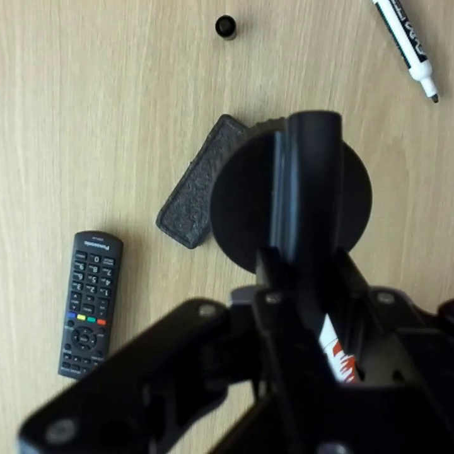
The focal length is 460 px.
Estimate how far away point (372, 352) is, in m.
0.116
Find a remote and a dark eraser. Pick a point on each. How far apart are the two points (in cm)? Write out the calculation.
Remote: pixel (96, 253), depth: about 45.1 cm
Dark eraser: pixel (183, 219), depth: about 43.1 cm
Difference in the image plane: about 9.2 cm
Depth difference = 45.1 - 43.1 = 2.0 cm
Distance = sqrt(difference in the image plane^2 + depth difference^2) = sqrt(9.2^2 + 2.0^2) = 9.4 cm
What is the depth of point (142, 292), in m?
0.476
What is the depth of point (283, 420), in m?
0.078
